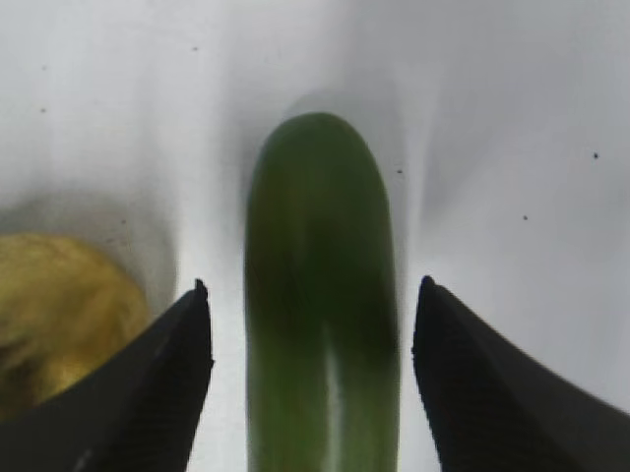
what's the forward distance to the pear at (59, 306) from the fingertips along the gripper's axis
=> Roughly 0.2 inches.
how far left right up down to get on the pear at (59, 306)
=> The move is 2.5 inches left and 0.1 inches up.
